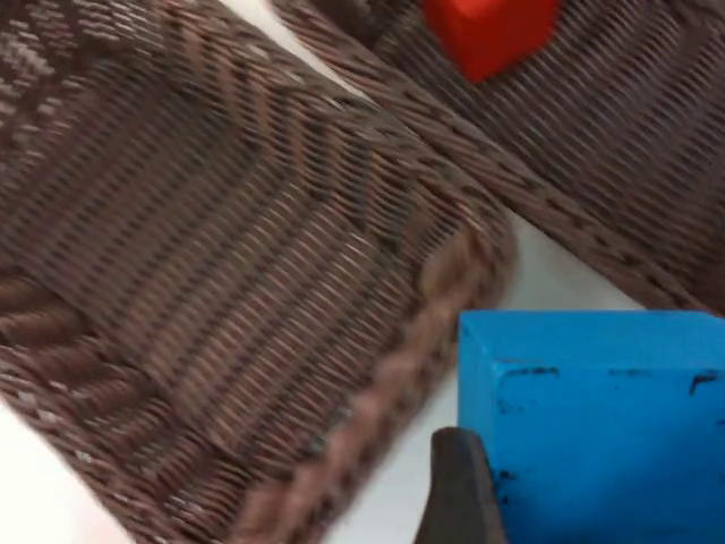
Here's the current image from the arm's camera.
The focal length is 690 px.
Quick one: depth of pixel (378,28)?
36.5 cm

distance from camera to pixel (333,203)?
34.0 cm

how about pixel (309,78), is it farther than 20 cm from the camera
yes

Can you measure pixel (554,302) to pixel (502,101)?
10.4 cm

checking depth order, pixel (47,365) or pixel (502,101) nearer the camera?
pixel (47,365)

